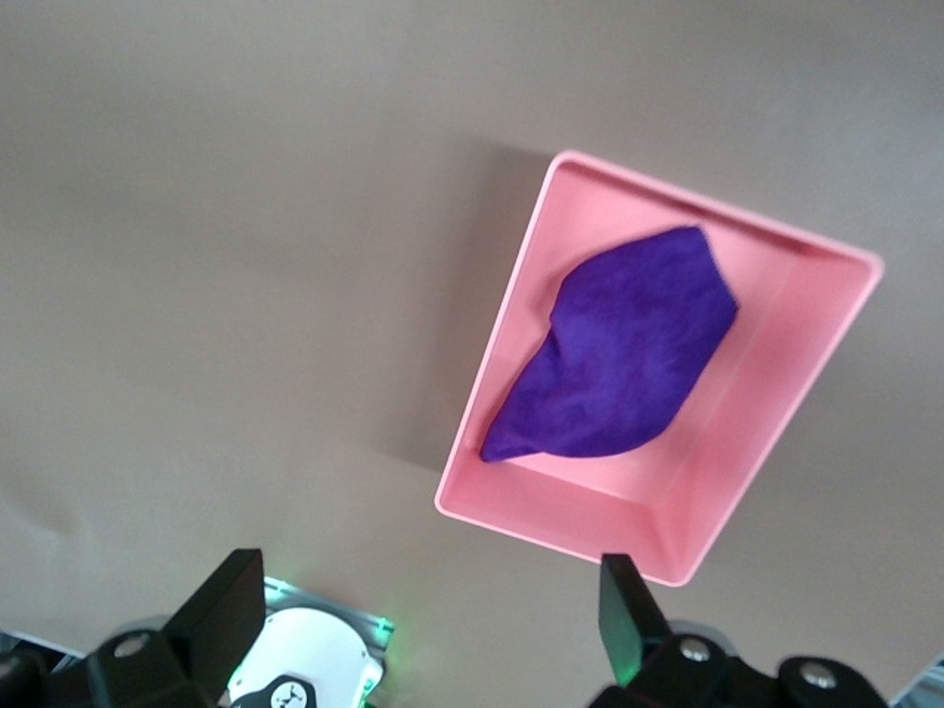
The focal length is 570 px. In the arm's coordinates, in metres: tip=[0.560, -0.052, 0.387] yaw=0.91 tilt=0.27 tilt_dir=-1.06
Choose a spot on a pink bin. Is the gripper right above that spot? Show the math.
Pink bin: pixel (590, 512)
Spot straight below the gripper: (504, 270)
Offset right in the image ≈ 0.089 m
Offset up in the image ≈ -0.235 m
Image right, in the arm's axes = (cos(yaw), sin(yaw)) = (cos(0.91), sin(0.91)) = (0.614, 0.790)
Image up, in the arm's axes = (-sin(yaw), cos(yaw)) = (-0.790, 0.614)
Move = offset right · image right + offset up · image up = 0.089 · (0.614, 0.790) + (-0.235) · (-0.790, 0.614) = (0.240, -0.074) m
Goal = tip + move = (0.560, -0.052) + (0.240, -0.074) = (0.800, -0.126) m
Distance to move = √(0.240² + (-0.074)²) = 0.251 m
Lined up (within 0.02 m)? 0.251 ≥ 0.02, so no
